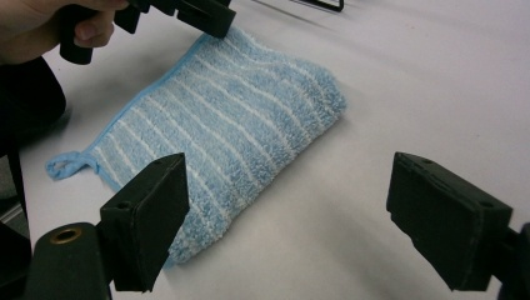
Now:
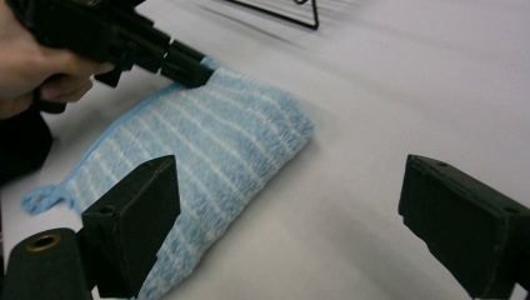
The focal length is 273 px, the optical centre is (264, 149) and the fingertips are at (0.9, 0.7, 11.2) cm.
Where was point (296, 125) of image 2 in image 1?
[331, 102]
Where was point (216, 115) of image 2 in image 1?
[247, 82]
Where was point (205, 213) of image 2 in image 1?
[239, 179]
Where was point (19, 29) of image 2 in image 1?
out of view
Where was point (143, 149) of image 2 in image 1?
[170, 117]
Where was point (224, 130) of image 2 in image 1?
[257, 100]
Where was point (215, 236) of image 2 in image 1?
[246, 203]
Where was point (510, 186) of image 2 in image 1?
out of view
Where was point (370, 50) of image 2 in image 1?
[396, 31]
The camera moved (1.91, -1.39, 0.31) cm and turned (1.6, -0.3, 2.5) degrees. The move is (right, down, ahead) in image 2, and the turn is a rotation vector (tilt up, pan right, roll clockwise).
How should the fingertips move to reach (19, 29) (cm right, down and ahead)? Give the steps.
Match in image 1: out of view, so can't triangulate
Depth by eye ≈ 18.1 cm
Right of the camera ≈ -16.4 cm
Down from the camera ≈ -8.1 cm
Offset = (right, down, depth) − fingertips = (-16.4, -8.1, 18.1) − (0.9, 0.7, 11.2) = (-17.3, -8.8, 6.9) cm
Is that point where the fingertips would close? no
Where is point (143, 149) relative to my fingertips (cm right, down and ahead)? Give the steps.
Match in image 1: (170, 117)
Lens distortion: small
Corrected for the turn = (170, 117) rotated by (-1.6, 0.3, -2.5) degrees = (171, 129)
Shift in x = 171 − 143 = 28 px
Pixels from centre = 171 − 264 = -93 px
Depth = (focal length × move right − pixels from centre × move ahead) / shift = (273 × 1.91 − (-93) × 0.31) / 28 = (521.43 − (-28.83)) / 28 = 550.26 / 28 = 19.7 cm
Right of the camera = (x − centre x) × depth / focal length = (143 − 264) × 19.7 / 273 = -8.7 cm
Down from the camera = (y − centre y) × depth / focal length = (149 − 149) × 19.7 / 273 = 0.0 cm
Offset = (right, down, depth) − fingertips = (-8.7, 0.0, 19.7) − (0.9, 0.7, 11.2) = (-9.6, -0.7, 8.5) cm
Is that point where the fingertips would close? no
